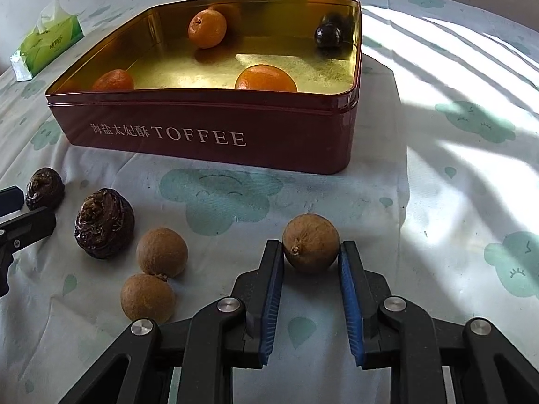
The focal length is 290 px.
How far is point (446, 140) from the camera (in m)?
0.180
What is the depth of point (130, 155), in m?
0.170
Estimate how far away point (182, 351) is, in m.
0.063
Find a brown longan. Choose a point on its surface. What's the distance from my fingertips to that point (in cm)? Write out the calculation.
Where the fingertips would meet: at (312, 256), depth ≈ 12.9 cm
Brown longan: at (310, 242), depth ≈ 11.1 cm
Forward = object depth − fingertip depth = 11.1 − 12.9 = -1.8 cm
Right of the fingertips ≈ -0.1 cm
Down from the fingertips ≈ -1.1 cm
Straight-line distance = √(forward² + right² + down²) = √((-1.8)² + (-0.1)² + (-1.1)²) = 2.1 cm
